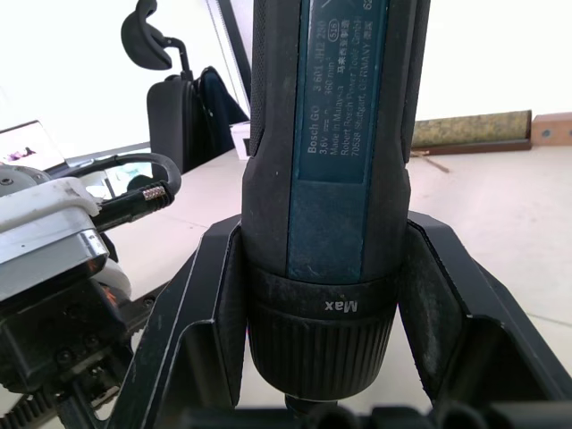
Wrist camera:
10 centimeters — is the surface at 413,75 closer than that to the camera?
yes

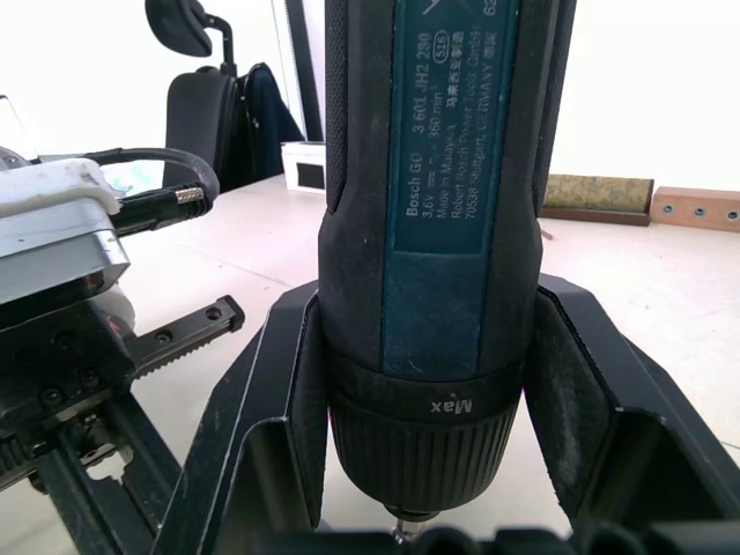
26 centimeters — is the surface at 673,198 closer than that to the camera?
no

